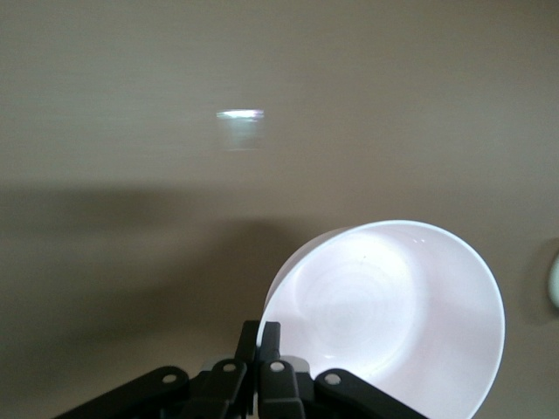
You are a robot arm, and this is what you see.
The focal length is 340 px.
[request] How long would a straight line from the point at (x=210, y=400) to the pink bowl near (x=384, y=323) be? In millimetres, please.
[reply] Roughly 136 mm.
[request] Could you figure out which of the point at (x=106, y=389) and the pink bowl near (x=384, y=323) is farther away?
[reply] The point at (x=106, y=389).
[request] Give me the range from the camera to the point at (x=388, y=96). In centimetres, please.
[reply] Roughly 29.4 cm.
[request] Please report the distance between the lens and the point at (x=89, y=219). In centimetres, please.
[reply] Roughly 22.5 cm.
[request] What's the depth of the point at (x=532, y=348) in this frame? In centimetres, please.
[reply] Roughly 44.1 cm.
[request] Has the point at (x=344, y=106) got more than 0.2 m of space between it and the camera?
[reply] Yes.
